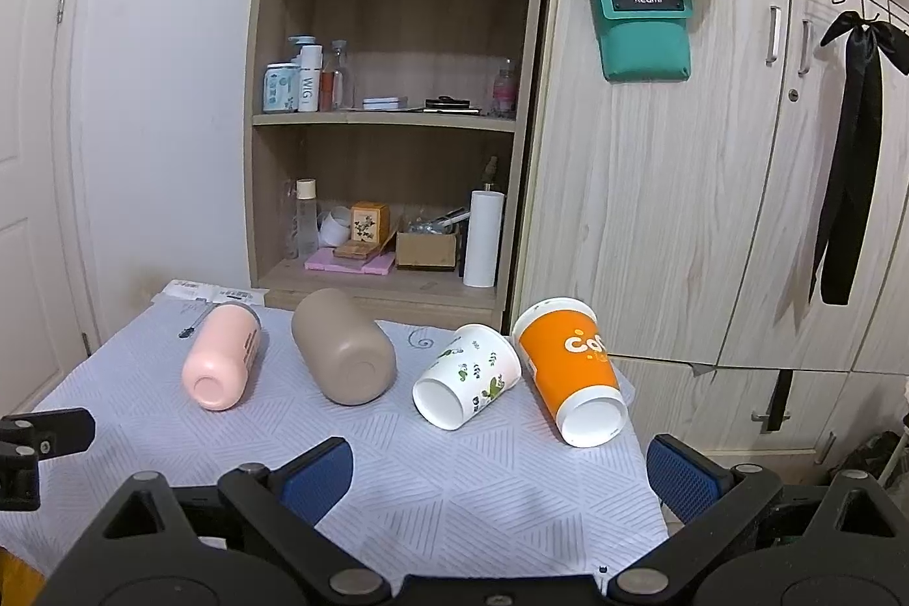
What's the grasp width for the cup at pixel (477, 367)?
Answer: 6.0 cm
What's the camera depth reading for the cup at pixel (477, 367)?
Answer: 40.8 cm
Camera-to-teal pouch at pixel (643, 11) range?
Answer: 54.2 cm
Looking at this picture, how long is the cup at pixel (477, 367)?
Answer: 10.0 cm
